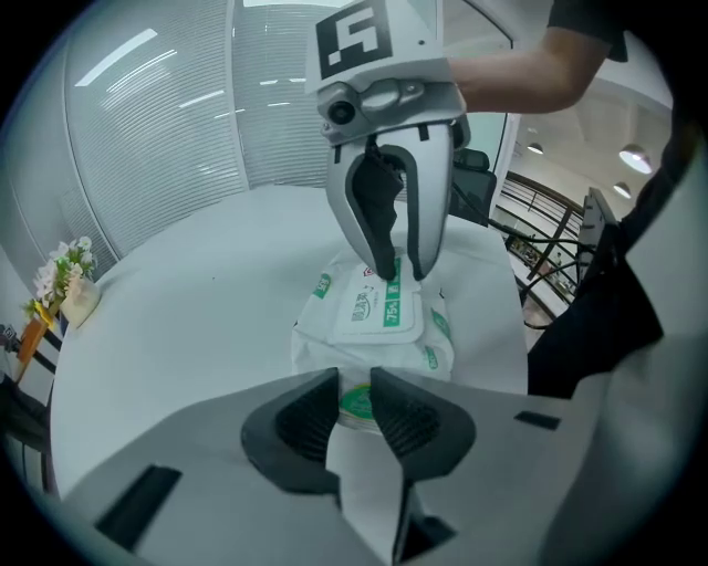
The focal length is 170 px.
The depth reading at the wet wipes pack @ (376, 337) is 4.8 inches.
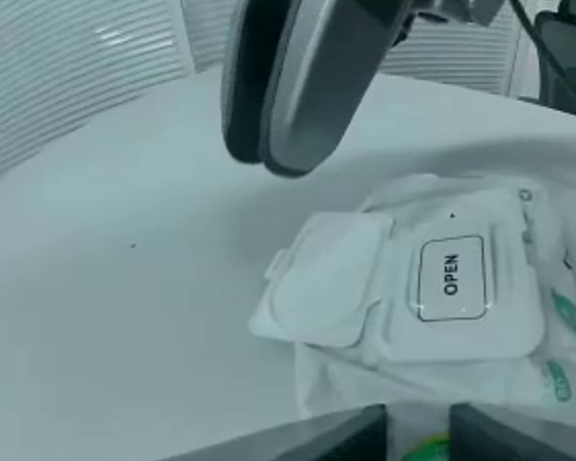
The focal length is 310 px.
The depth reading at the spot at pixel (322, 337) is 5.2 inches.
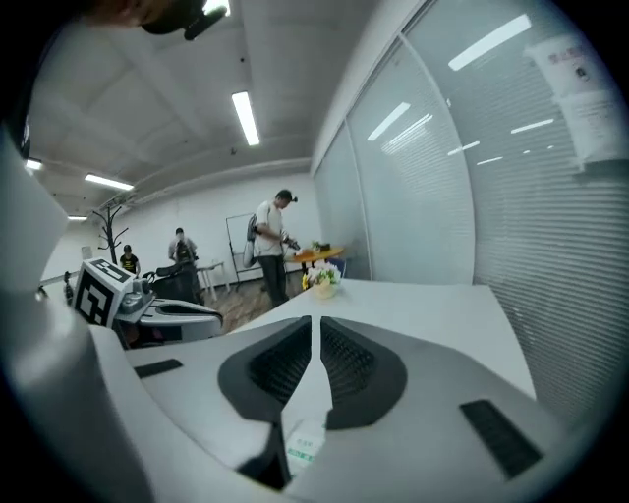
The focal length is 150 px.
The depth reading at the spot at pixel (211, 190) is 143.9 inches.
